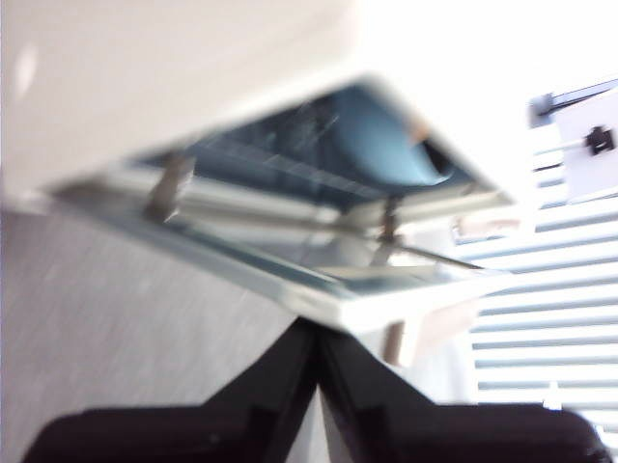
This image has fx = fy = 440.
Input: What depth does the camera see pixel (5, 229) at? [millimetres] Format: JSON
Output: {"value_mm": 223}
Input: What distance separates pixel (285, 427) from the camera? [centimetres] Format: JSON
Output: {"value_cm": 7.8}
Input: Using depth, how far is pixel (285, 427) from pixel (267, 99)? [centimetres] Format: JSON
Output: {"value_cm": 7.5}
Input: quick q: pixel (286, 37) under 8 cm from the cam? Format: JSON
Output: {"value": false}
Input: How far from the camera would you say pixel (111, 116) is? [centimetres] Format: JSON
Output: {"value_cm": 13.8}
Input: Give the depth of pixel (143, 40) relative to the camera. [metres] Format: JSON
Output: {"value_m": 0.130}
